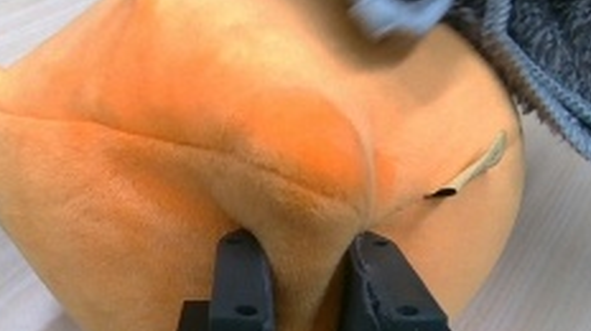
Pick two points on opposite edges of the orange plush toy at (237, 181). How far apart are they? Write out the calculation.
True size: about 11.3 cm
Edge pixels: (48, 287), (473, 51)
Size in pixels = sqrt((473 - 48)^2 + (287 - 51)^2) = 486 px
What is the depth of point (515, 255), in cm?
22.3
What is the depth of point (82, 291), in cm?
12.1
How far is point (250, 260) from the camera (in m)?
0.09
